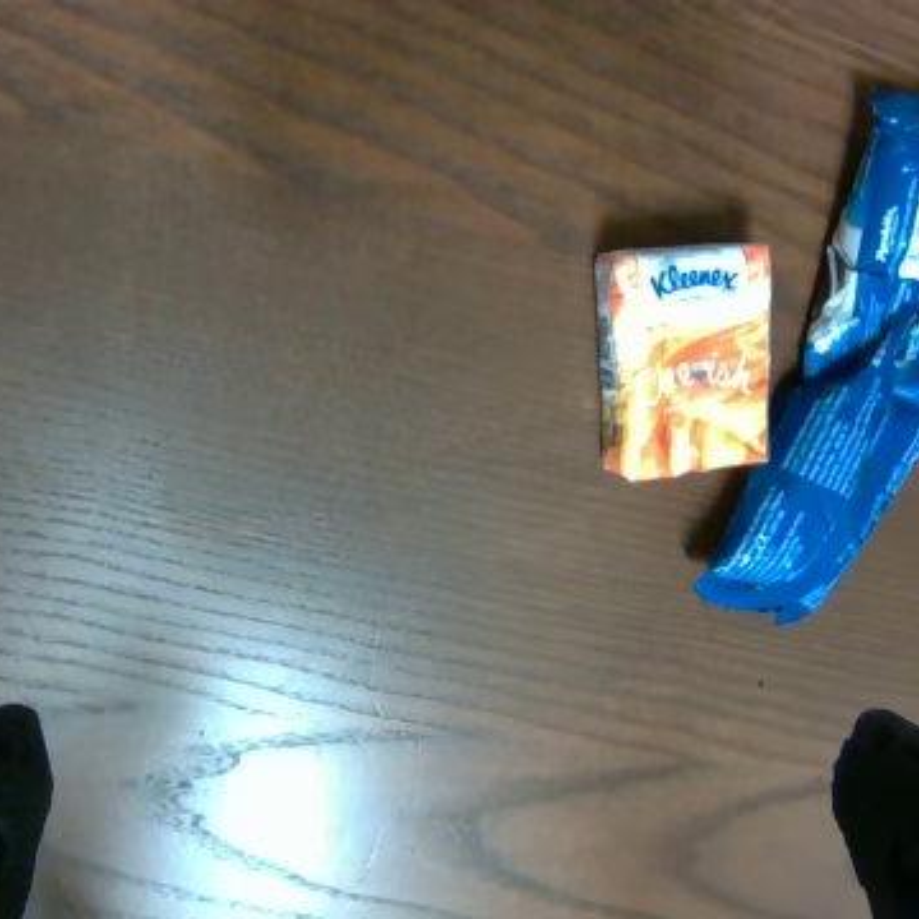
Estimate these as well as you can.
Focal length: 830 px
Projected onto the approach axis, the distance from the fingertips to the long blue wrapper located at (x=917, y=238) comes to 20.3 cm.
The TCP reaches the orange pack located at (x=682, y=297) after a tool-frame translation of 7.7 cm right, 0.4 cm up and 18.5 cm forward.
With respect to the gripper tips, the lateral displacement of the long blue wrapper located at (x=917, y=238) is 15.7 cm right.
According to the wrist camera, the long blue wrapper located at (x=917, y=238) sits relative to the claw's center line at 1.9 cm up.
